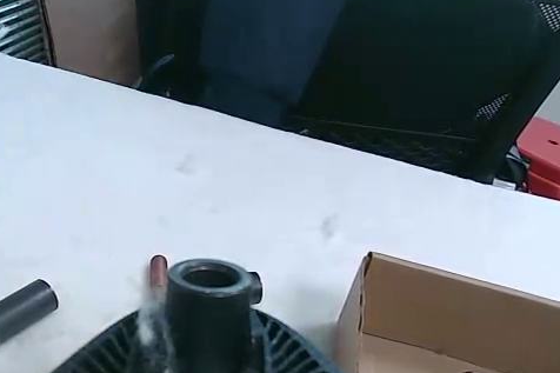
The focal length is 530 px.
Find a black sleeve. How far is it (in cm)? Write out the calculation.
Pixel: (205, 330)
Edge pixels: (169, 343), (252, 352)
Size in pixels = sqrt((252 - 169)**2 + (352 - 343)**2) = 83 px
Physical size ~ 1.9 cm
Distance from the camera = focal length * physical size / size in pixels = 530 * 1.9 / 83 = 12.1 cm
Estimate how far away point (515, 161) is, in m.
0.862
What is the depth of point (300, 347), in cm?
11.3
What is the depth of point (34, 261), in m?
0.297
